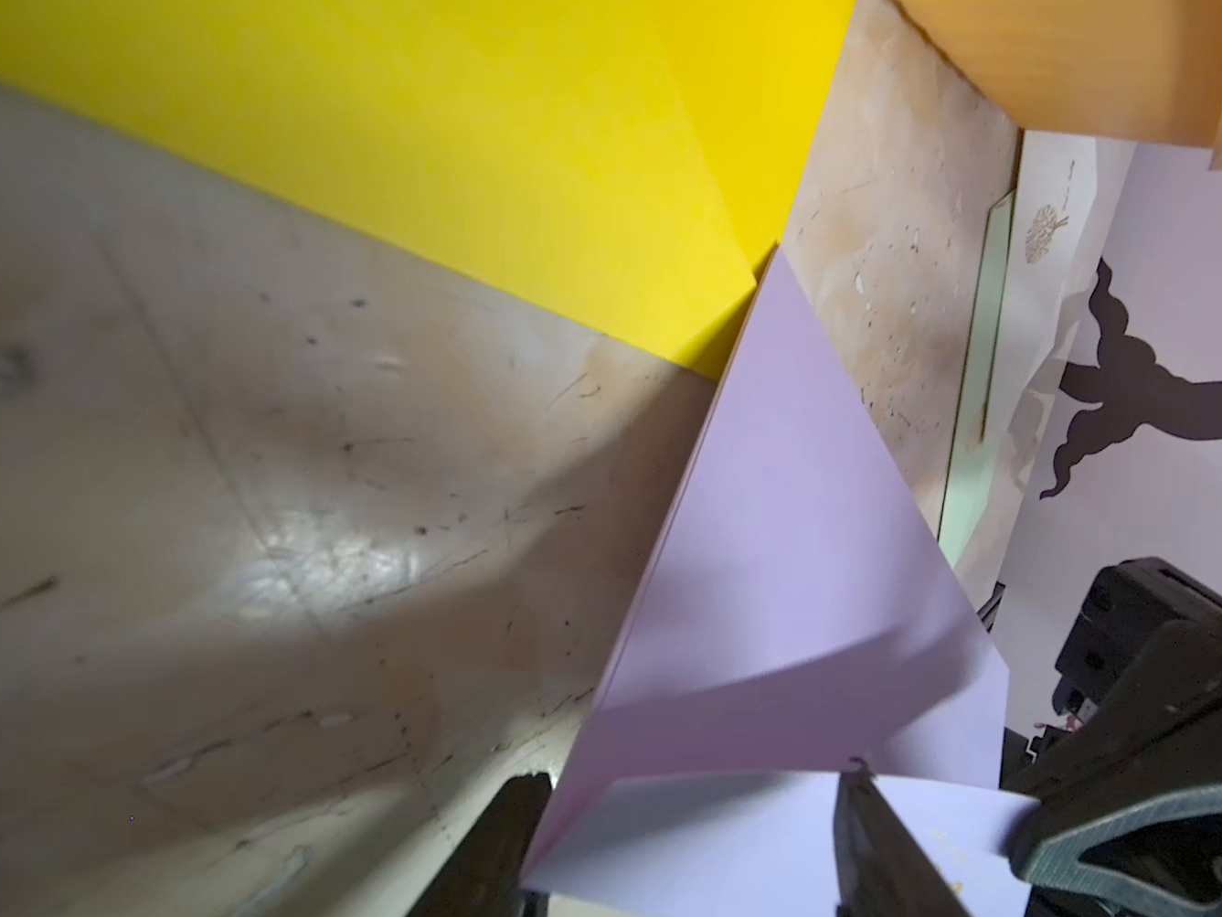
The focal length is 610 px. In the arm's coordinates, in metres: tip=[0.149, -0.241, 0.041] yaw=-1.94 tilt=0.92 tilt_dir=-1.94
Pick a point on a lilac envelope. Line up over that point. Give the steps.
Lilac envelope: pixel (785, 527)
Going straight down, the gripper lands at: (682, 813)
Error right in the image ≈ 0.051 m
Error up in the image ≈ 0.020 m
Image right, in the arm's axes = (cos(yaw), sin(yaw)) = (cos(-1.94), sin(-1.94)) = (-0.361, -0.933)
Image up, in the arm's axes = (-sin(yaw), cos(yaw)) = (0.933, -0.361)
Move = error right × image right + error up × image up = 0.051 × (-0.361, -0.933) + 0.020 × (0.933, -0.361) = (0.000, -0.055) m
Target = tip + move = (0.149, -0.241) + (0.000, -0.055) = (0.149, -0.296) m
Distance to move = √(0.000² + (-0.055)²) = 0.055 m
Lined up already (within 0.02 m)? 0.055 ≥ 0.02, so no
